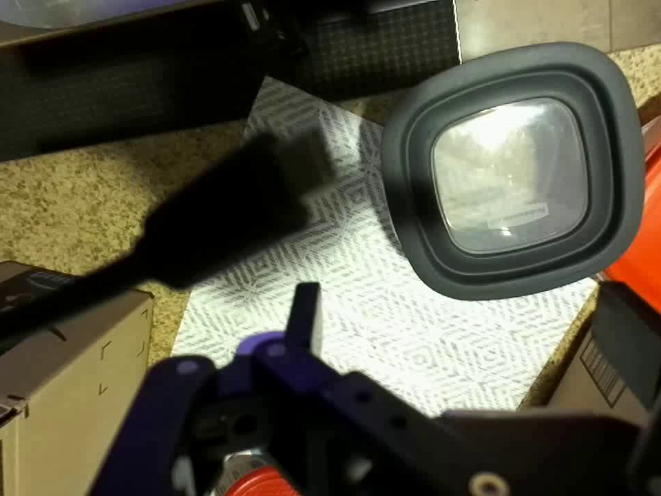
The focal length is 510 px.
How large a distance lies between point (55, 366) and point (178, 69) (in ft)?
0.861

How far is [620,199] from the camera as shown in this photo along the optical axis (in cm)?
34.6

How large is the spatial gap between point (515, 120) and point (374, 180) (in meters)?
0.148

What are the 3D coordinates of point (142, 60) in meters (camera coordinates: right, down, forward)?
(-0.163, -0.163, 0.453)

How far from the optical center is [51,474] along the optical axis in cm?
42.2

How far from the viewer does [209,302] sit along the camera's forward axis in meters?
0.527

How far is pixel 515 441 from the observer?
0.286ft

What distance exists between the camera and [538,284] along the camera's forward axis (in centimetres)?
37.4

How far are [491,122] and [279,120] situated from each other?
0.631 ft

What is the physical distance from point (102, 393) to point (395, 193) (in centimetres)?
31.9

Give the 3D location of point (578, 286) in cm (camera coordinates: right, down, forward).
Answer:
(23.9, 3.7, 47.1)

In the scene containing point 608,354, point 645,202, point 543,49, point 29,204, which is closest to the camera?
point 608,354

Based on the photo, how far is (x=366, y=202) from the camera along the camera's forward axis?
0.469 m

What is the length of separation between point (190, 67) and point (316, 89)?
0.364ft

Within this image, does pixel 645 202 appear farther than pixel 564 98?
Yes

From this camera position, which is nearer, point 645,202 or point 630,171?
point 630,171

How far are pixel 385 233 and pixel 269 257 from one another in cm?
11.7

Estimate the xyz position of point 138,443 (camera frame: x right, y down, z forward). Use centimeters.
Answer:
(-3.2, 3.3, 8.8)

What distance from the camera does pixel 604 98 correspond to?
32.5 centimetres

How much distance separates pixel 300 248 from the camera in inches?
19.44

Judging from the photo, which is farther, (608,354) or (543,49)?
(543,49)

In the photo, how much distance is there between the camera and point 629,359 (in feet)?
0.438

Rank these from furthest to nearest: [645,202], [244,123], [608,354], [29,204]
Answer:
1. [29,204]
2. [244,123]
3. [645,202]
4. [608,354]
